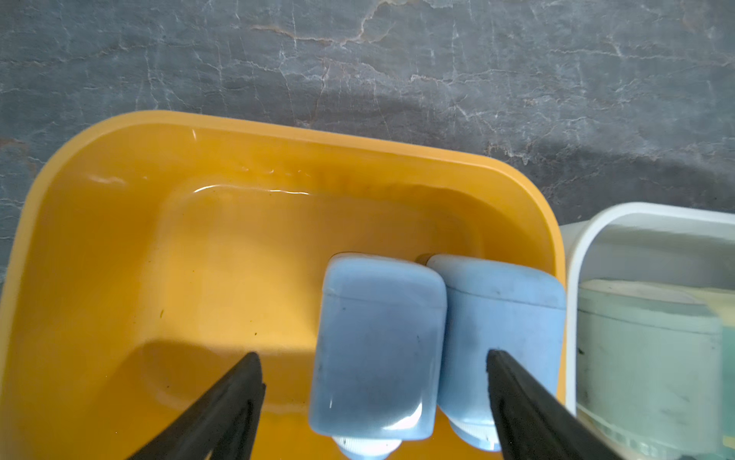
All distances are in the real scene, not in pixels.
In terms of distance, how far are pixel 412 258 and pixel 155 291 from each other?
0.166 m

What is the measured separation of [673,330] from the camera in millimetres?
111

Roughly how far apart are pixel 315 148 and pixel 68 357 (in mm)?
146

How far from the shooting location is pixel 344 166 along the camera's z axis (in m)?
0.140

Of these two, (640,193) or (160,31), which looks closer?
(160,31)

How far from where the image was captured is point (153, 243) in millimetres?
157

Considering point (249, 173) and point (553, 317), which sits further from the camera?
point (249, 173)

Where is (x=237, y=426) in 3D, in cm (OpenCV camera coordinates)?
(-4.4, 6.2, 8.4)

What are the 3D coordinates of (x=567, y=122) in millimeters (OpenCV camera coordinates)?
(167, -80, 217)

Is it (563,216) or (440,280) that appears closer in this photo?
(440,280)

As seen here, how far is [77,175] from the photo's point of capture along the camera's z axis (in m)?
0.108

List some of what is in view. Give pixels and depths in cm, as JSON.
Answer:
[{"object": "yellow tray", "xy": [239, 130], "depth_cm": 11.4}]

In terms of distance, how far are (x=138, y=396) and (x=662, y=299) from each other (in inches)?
10.94

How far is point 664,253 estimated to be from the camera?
0.701 feet

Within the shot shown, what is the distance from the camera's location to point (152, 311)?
0.158 meters

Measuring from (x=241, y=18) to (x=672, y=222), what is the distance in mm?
311

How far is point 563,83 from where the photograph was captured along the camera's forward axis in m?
0.219

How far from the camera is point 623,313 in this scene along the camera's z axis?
12.1 cm
